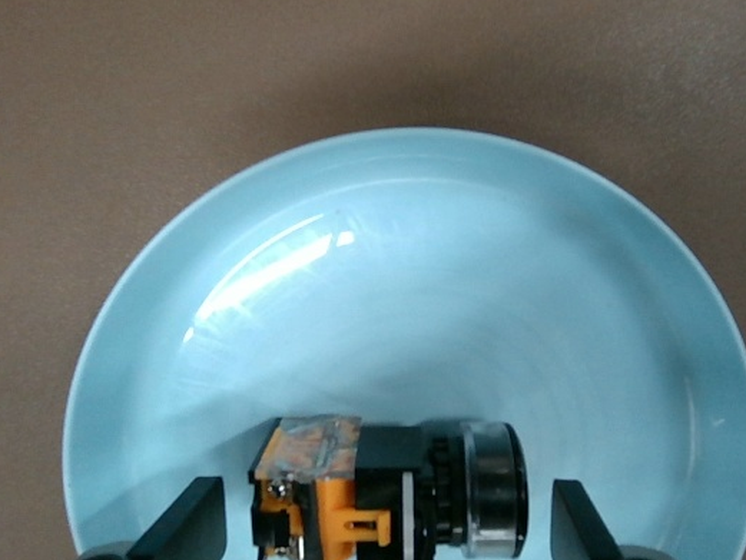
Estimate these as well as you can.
What's the distance from the claw tips to the small black-and-orange switch near x=390, y=501? Answer in cm. Just the number.

3.8

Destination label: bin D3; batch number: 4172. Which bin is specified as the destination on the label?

The specified destination is bin D3.

To aim at the round pale-blue dish near x=433, y=222, where should the TCP go, across and up or down? Answer in cm. Just the number. Count right and down as positive.

[+1.3, -8.4]

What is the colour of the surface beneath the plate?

Brown.

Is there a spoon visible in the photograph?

No, there is not.

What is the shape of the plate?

The plate is round.

